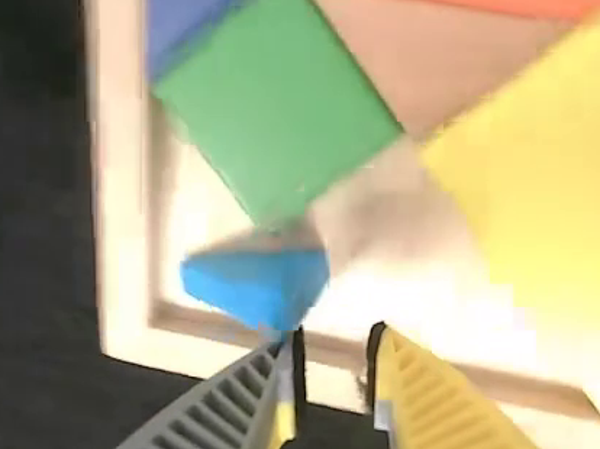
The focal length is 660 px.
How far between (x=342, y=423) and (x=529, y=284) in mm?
55

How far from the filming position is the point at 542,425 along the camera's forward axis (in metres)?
0.141

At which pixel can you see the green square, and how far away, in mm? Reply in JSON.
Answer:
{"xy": [271, 93], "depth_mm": 132}

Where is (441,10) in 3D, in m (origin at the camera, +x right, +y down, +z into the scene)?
(0.026, -0.039, 0.122)

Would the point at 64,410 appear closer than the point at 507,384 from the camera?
No

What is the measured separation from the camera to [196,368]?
0.156 metres

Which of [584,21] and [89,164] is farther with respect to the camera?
[89,164]

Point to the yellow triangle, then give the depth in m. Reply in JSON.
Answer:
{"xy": [597, 160], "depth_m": 0.123}

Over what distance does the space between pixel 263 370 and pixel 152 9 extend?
7.2 centimetres

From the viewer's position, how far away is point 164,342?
15.5 centimetres

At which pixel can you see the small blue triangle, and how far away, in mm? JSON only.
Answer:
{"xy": [252, 283], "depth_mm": 133}

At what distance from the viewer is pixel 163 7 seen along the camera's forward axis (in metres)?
0.131

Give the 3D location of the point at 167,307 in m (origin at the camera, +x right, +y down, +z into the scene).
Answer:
(-0.031, 0.020, 0.157)

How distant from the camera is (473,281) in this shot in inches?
5.40

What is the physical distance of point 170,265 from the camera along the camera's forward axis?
0.153 metres

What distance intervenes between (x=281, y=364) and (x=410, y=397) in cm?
2.3

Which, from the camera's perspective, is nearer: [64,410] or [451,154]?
[451,154]

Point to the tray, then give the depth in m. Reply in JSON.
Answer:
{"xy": [116, 174], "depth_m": 0.145}

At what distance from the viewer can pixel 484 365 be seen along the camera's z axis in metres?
0.144

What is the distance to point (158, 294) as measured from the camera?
15.6 cm
